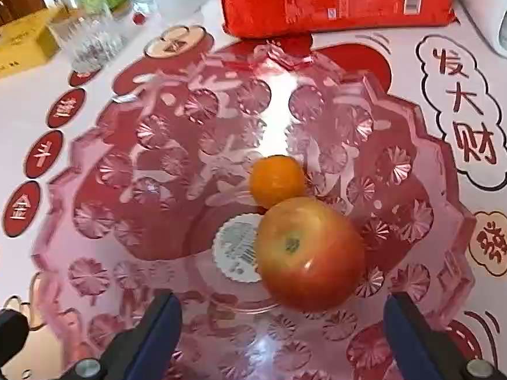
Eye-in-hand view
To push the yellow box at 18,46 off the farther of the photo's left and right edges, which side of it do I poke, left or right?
Left.
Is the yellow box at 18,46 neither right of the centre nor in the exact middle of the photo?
Yes.
